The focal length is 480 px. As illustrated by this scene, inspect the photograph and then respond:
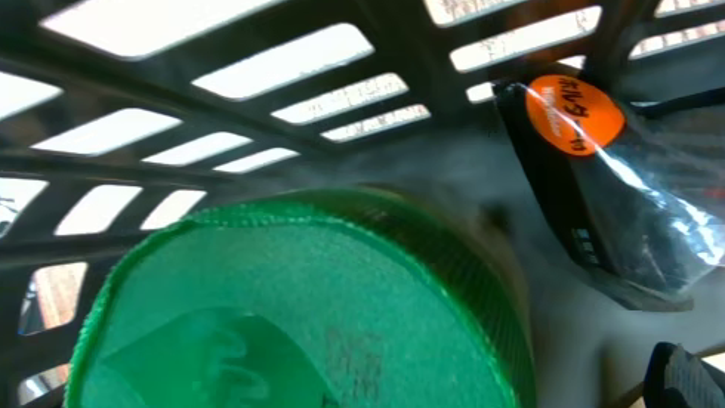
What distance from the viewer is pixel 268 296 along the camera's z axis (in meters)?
0.060

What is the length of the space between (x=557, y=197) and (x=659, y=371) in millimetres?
40

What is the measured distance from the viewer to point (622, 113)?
93 millimetres

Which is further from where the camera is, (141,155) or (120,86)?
(141,155)

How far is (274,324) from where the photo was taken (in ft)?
0.197

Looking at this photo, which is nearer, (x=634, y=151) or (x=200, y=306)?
(x=200, y=306)

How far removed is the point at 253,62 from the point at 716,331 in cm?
12.6

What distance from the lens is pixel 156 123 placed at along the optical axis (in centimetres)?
8.4

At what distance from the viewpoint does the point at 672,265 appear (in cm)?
8.8

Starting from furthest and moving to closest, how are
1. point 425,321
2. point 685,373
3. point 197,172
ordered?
1. point 197,172
2. point 685,373
3. point 425,321

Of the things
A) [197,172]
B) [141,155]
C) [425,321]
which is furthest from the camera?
[197,172]

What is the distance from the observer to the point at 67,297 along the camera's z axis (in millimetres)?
124

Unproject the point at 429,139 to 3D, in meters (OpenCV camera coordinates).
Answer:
(0.019, -0.018, 0.131)

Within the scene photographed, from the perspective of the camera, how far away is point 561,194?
0.102m

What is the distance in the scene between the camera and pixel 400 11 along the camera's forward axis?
0.062 m

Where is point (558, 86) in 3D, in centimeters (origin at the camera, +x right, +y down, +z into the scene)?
(4.1, -2.4, 9.6)

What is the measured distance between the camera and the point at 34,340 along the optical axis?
0.119m

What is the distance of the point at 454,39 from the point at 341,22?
0.022m

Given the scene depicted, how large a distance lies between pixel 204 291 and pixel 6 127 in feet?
0.126

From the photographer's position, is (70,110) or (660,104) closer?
(70,110)

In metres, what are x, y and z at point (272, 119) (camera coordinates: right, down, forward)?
(-0.017, -0.016, 0.094)

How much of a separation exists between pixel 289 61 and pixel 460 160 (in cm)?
7.3

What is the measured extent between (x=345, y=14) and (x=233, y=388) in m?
0.049
